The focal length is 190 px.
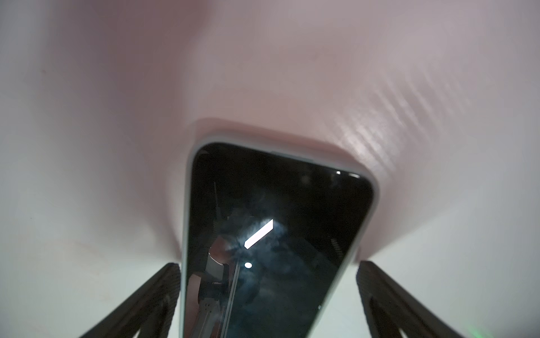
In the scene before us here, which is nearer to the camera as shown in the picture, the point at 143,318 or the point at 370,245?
the point at 143,318

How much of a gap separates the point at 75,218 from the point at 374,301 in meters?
0.15

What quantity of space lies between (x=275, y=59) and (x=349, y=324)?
149 mm

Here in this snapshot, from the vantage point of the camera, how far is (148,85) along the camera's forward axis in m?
0.07

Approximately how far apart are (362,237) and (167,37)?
0.11 m

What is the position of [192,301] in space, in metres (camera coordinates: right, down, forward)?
(-0.040, 0.068, 0.102)

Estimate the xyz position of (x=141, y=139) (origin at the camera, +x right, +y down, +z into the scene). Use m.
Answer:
(-0.051, -0.011, 0.078)

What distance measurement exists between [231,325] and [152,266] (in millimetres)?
54

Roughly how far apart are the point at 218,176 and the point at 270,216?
2.8 cm

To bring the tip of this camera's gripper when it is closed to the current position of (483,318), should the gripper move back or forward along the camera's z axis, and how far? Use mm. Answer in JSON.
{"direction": "forward", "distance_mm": 21}

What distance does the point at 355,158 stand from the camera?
7.9 cm

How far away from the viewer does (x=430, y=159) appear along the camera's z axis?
3.05 inches

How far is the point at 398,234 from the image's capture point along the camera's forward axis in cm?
9.3

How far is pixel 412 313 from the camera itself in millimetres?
63

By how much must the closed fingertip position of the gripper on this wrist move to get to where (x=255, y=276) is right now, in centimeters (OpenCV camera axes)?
(-0.7, 0.1, 0.1)

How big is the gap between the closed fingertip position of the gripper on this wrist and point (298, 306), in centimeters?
2.8

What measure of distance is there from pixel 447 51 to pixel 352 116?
0.03m

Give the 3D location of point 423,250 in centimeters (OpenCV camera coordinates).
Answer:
(8.0, 4.0, 9.7)

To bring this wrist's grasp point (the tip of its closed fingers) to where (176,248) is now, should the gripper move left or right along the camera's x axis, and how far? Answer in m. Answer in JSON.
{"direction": "left", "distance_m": 0.048}

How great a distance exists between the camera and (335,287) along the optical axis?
0.10 metres

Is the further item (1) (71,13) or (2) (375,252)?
(2) (375,252)

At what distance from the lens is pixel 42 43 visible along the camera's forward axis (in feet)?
0.21

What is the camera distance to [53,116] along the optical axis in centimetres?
7.5

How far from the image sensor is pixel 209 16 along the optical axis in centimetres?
6.1

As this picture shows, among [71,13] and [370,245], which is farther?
[370,245]
